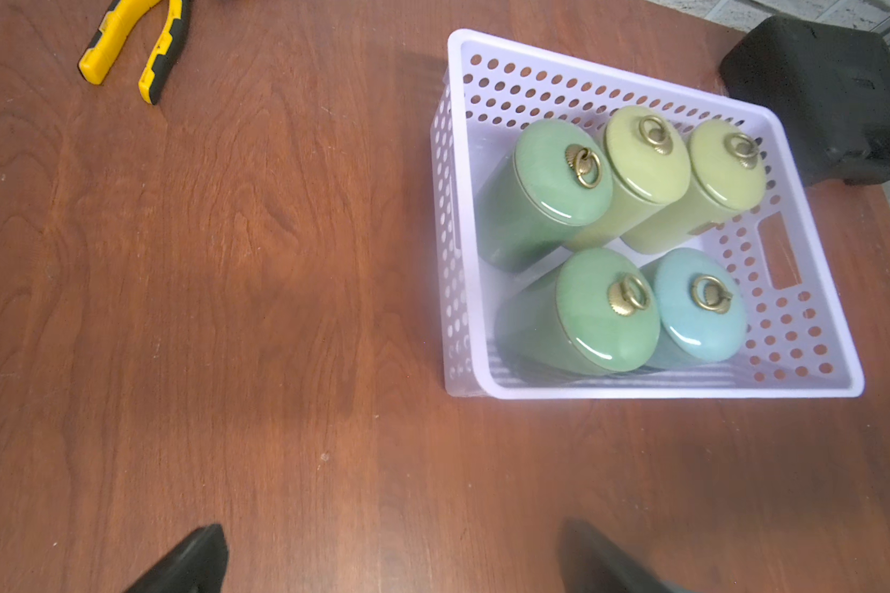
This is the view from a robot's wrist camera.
the basket near column 512, row 83 L/R of the fingertips: right
gripper tip distance to the blue-green tea canister near column 701, row 304 (centimeters): 25.9
the basket near column 512, row 83 forward offset from the gripper tips along the approach axis (centimeters): 30.5
